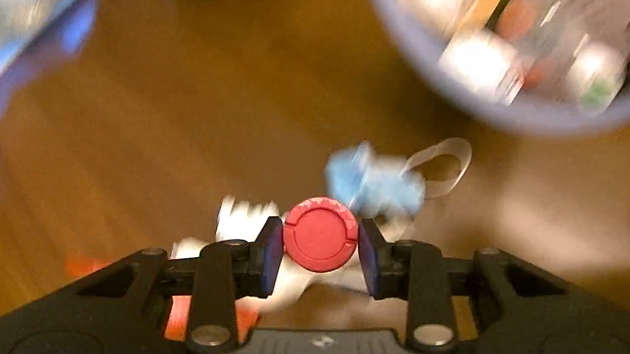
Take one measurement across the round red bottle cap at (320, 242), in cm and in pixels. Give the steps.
True span ≈ 3.1 cm
Edges: (320, 197), (320, 272)
Span in the image = 272 − 197 = 75 px
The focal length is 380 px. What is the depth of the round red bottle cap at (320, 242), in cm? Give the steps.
Depth = focal length × true span / span in the image = 380 × 3.1 / 75 = 15.7 cm
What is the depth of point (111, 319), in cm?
5.9
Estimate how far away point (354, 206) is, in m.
0.327
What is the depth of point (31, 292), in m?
0.296
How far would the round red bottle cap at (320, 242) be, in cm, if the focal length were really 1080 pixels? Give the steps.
Depth = focal length × true span / span in the image = 1080 × 3.1 / 75 = 44.6 cm
